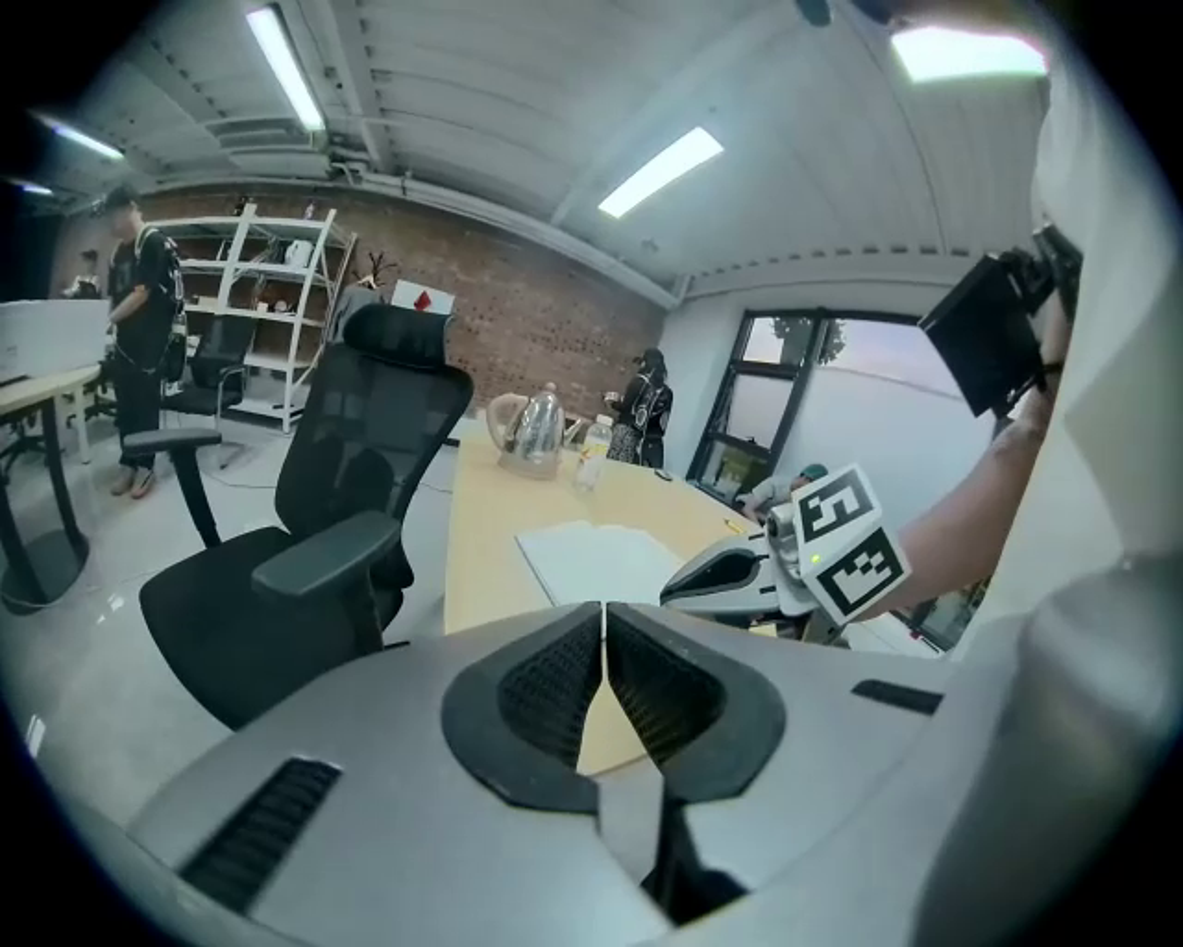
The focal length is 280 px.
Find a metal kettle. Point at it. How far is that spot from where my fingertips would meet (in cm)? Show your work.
Where the fingertips would meet: at (615, 598), depth ≈ 11.0 cm
Metal kettle: at (531, 439), depth ≈ 67.7 cm
Forward = object depth − fingertip depth = 67.7 − 11.0 = 56.7 cm
Right of the fingertips ≈ -16.8 cm
Down from the fingertips ≈ -13.1 cm
Straight-line distance = √(forward² + right² + down²) = √(56.7² + (-16.8)² + (-13.1)²) = 60.6 cm
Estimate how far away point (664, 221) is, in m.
2.123
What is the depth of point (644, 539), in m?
0.541
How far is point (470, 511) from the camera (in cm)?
43.8
